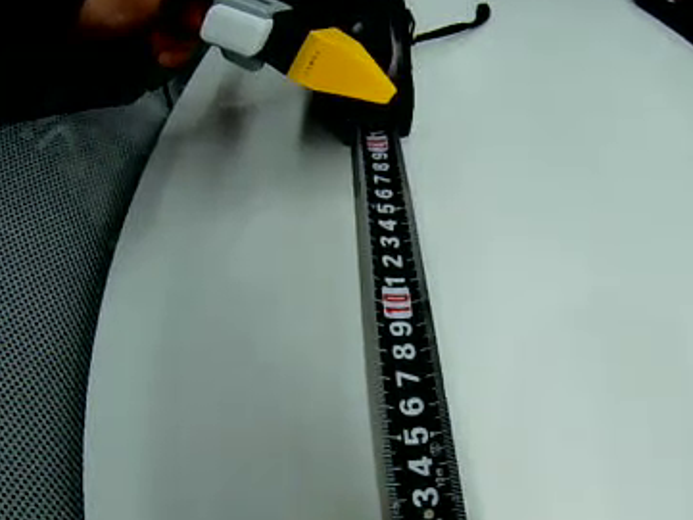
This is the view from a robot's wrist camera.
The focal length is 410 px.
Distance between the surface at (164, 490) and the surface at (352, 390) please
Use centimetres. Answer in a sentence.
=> Measured in 3D, the distance from the surface at (164, 490) to the surface at (352, 390) is 9.1 cm.
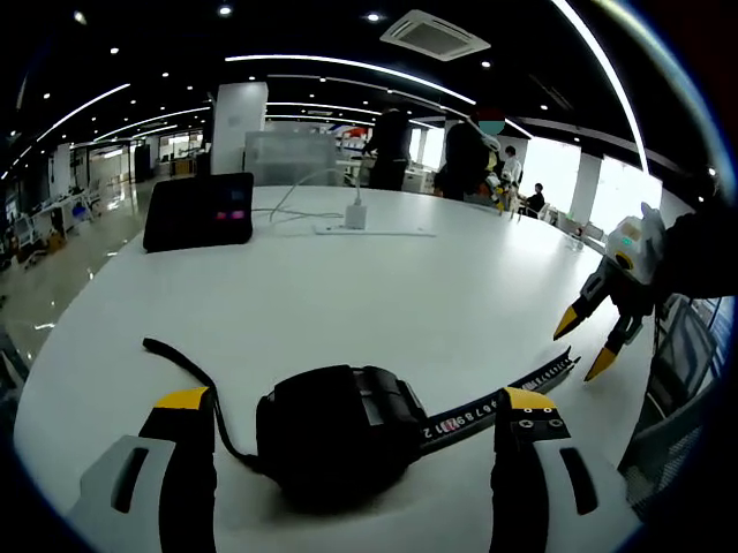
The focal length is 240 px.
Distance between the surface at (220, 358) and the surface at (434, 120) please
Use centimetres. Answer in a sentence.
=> Measured in 3D, the distance from the surface at (220, 358) to the surface at (434, 120) is 700.8 cm.
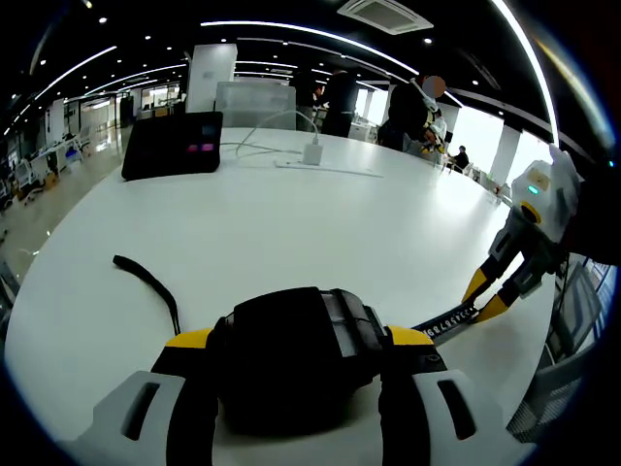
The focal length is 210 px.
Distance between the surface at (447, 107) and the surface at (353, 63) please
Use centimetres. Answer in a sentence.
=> Measured in 3D, the distance from the surface at (447, 107) to the surface at (353, 63) is 312.3 cm.
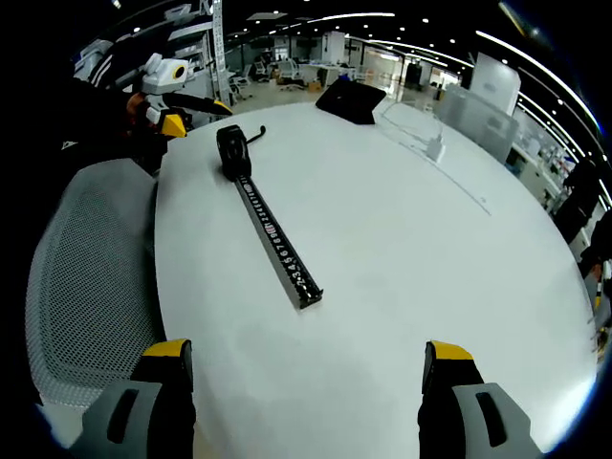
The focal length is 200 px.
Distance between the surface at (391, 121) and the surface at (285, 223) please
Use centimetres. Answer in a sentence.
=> Measured in 3D, the distance from the surface at (391, 121) to the surface at (285, 223) is 51.2 cm.
